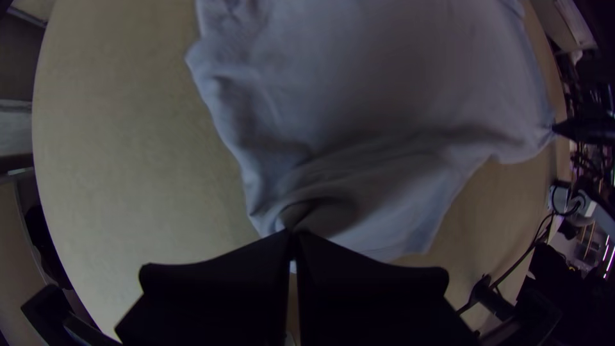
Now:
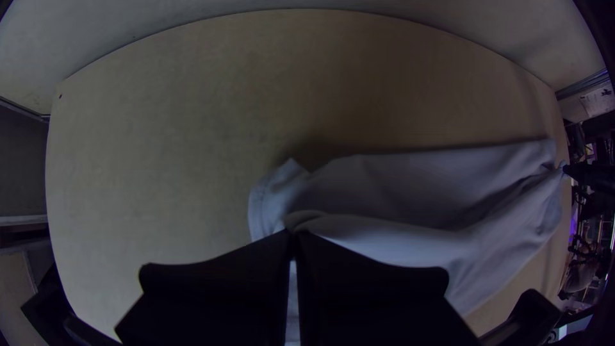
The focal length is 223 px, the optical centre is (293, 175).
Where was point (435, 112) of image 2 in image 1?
out of view
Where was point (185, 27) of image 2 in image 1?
out of view
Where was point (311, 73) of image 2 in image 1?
out of view
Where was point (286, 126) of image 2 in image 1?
out of view
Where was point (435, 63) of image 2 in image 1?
out of view
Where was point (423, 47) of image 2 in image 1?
out of view
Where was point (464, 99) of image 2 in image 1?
out of view
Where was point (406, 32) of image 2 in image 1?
out of view
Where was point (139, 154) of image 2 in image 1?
out of view
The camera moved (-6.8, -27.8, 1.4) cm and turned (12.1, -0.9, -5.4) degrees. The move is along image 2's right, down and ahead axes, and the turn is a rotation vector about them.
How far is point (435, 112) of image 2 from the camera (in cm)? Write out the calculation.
In image 1: out of view, so can't triangulate
Depth ≈ 19.9 cm
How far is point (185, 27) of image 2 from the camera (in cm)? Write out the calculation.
In image 1: out of view, so can't triangulate
Depth ≈ 17.7 cm
